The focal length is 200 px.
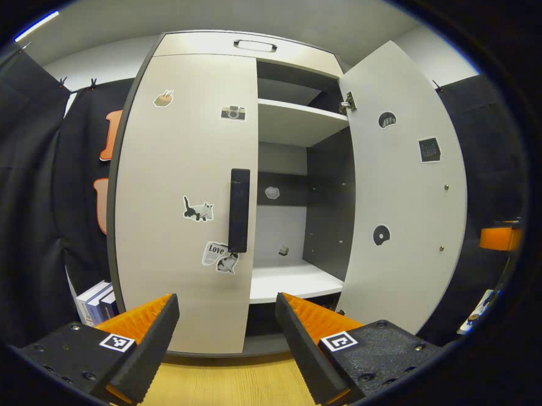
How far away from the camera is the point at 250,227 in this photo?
1.094 feet

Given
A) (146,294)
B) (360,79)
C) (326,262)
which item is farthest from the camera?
(326,262)

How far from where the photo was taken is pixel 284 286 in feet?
1.394

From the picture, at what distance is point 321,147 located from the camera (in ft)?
1.998

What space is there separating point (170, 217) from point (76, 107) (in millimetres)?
1121

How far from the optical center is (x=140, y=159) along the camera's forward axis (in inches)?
11.19

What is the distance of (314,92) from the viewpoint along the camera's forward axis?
0.557m

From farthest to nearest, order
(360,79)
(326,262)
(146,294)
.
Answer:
(326,262) > (360,79) > (146,294)

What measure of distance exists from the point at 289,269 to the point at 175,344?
0.388m

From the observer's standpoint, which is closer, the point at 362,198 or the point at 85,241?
the point at 362,198

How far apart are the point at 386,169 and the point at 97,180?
106.6 centimetres

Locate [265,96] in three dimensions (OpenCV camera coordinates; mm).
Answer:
(-1, -412, 589)

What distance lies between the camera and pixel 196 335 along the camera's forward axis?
1.006 feet

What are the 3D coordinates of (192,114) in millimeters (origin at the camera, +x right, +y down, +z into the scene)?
(-141, -193, 317)

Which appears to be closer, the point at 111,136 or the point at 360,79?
the point at 360,79

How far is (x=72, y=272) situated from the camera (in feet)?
1.869

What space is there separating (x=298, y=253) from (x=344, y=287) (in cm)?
28.2

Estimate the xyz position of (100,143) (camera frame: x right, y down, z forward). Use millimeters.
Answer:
(-801, -338, 639)

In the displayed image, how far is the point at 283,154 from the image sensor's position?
0.691m

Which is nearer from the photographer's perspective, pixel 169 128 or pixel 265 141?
pixel 169 128

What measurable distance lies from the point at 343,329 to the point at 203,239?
28.2 centimetres

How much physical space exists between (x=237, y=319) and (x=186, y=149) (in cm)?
39.3

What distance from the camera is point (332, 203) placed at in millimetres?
551
